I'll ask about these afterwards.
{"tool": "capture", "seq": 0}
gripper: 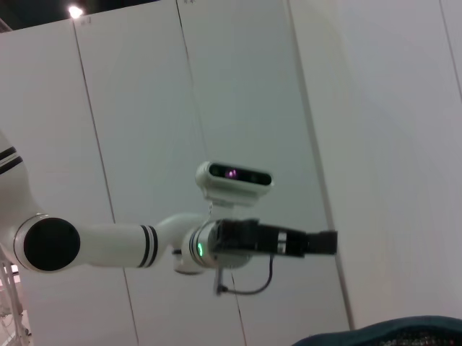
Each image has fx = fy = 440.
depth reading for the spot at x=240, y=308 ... 1.42 m
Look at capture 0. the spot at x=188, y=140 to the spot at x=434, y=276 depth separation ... 0.60 m
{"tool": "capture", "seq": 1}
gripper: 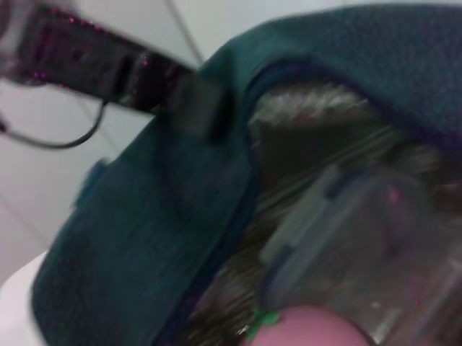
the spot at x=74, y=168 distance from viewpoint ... 1.26 m
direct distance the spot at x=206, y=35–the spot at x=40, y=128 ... 0.53 m
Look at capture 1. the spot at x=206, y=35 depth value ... 1.01 m
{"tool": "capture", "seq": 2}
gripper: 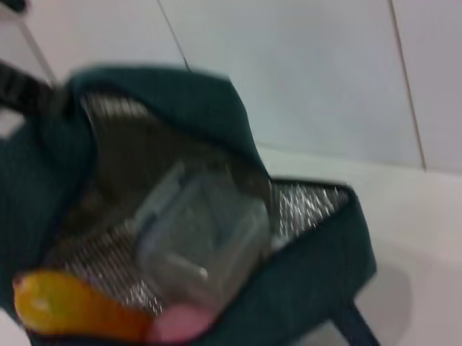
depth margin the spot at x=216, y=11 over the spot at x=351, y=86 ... 0.08 m
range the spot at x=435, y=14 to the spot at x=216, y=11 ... 0.28 m
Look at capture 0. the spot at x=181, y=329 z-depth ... 1.41 m
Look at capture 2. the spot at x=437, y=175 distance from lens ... 0.46 m
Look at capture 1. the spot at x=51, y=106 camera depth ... 1.18 m
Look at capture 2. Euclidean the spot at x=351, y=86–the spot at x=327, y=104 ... 0.04 m
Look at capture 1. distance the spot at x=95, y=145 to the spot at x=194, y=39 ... 0.42 m
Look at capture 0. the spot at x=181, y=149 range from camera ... 1.45 m
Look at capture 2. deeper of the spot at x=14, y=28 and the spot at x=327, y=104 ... the spot at x=14, y=28
